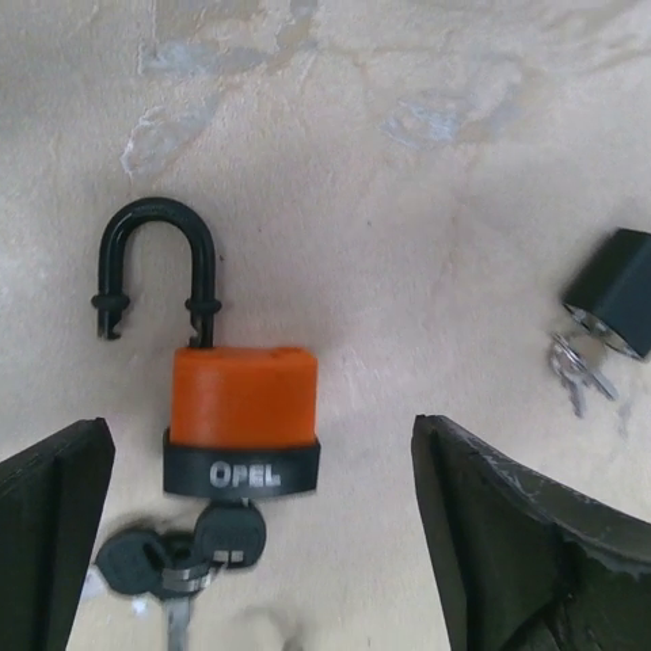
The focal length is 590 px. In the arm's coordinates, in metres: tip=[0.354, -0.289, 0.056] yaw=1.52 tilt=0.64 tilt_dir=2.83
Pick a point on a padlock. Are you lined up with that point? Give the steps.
Padlock: pixel (240, 440)
Spot straight below the gripper: (256, 409)
Offset right in the picture ~ -0.005 m
Offset up in the picture ~ -0.008 m
Picture right, in the arm's axes = (cos(yaw), sin(yaw)) = (cos(1.52), sin(1.52)) = (0.051, 0.999)
Picture up, in the arm's axes = (-sin(yaw), cos(yaw)) = (-0.999, 0.051)
Move = offset right * picture right + offset up * picture up = -0.005 * (0.051, 0.999) + (-0.008) * (-0.999, 0.051) = (0.008, -0.005) m
Goal = tip + move = (0.354, -0.289) + (0.008, -0.005) = (0.362, -0.294) m
Length of the move = sqrt(0.008**2 + (-0.005)**2) = 0.009 m
Lined up (within 0.02 m)? 0.009 < 0.02, so yes
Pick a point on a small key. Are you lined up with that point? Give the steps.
Small key: pixel (232, 525)
Spot straight below the gripper: (256, 409)
Offset right in the picture ~ -0.007 m
Offset up in the picture ~ -0.039 m
Picture right, in the arm's axes = (cos(yaw), sin(yaw)) = (cos(1.52), sin(1.52)) = (0.051, 0.999)
Picture up, in the arm's axes = (-sin(yaw), cos(yaw)) = (-0.999, 0.051)
Move = offset right * picture right + offset up * picture up = -0.007 * (0.051, 0.999) + (-0.039) * (-0.999, 0.051) = (0.039, -0.009) m
Goal = tip + move = (0.354, -0.289) + (0.039, -0.009) = (0.393, -0.298) m
Length of the move = sqrt(0.039**2 + (-0.009)**2) = 0.040 m
Lined up (within 0.02 m)? 0.040 >= 0.02, so no
